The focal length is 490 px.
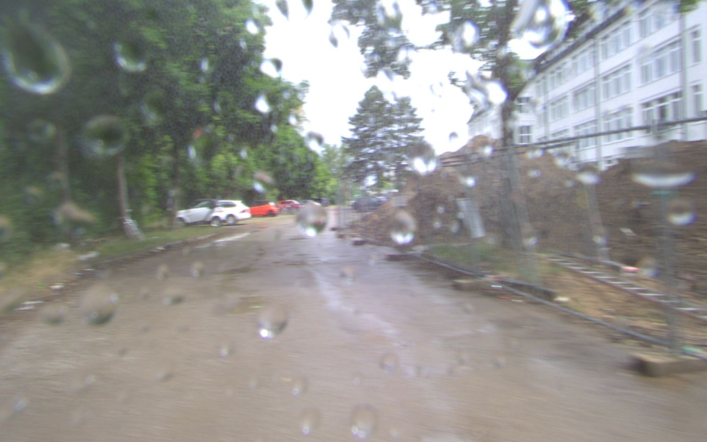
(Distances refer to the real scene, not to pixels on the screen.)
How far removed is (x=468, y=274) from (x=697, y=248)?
12.4 feet

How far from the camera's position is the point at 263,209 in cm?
4402

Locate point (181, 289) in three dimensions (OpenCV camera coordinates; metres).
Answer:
(-2.79, 1.06, 8.00)

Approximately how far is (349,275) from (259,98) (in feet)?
40.6

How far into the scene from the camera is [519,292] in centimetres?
703

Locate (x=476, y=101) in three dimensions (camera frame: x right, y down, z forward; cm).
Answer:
(331, -310, 1312)

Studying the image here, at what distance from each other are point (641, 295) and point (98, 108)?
17.9m

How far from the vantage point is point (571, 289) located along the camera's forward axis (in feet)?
22.5

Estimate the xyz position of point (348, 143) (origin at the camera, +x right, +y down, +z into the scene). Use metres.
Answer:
(-0.72, -11.28, 74.08)

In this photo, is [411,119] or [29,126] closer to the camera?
[29,126]

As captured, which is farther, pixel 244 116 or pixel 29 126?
pixel 244 116

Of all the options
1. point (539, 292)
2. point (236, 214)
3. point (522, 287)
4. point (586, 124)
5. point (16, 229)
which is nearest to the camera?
point (539, 292)

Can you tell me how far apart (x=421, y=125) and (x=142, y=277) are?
6202 centimetres

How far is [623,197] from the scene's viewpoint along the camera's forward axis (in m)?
10.8

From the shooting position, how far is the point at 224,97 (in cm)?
1664

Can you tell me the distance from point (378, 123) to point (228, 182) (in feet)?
114

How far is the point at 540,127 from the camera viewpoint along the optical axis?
217 ft

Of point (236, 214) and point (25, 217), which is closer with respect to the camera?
point (25, 217)

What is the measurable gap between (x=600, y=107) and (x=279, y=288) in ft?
166

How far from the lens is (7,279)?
691cm

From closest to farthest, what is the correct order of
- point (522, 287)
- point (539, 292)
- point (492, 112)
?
point (539, 292)
point (522, 287)
point (492, 112)

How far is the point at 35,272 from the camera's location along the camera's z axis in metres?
8.23

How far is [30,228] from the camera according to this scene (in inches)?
406
